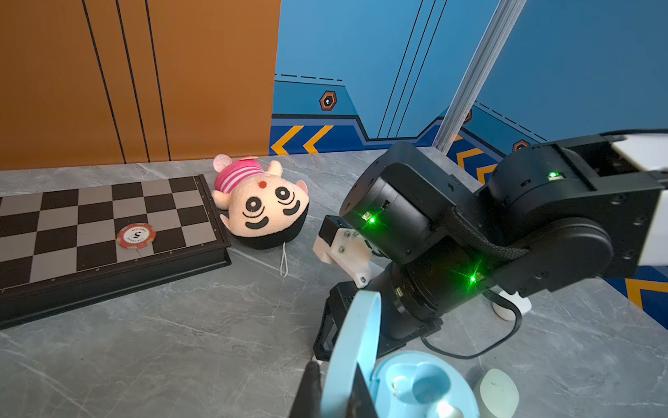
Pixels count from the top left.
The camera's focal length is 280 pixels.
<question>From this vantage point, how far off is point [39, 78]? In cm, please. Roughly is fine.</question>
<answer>Roughly 40 cm.</answer>
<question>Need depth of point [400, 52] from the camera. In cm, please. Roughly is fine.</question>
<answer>I'd estimate 67 cm.</answer>
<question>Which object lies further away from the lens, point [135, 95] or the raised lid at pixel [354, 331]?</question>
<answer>Point [135, 95] is more distant.</answer>
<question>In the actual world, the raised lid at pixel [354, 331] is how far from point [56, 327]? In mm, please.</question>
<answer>That's roughly 359 mm.</answer>
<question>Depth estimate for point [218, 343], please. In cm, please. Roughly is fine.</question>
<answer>Close to 31 cm.</answer>
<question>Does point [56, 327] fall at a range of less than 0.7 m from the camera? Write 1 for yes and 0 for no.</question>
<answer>1</answer>
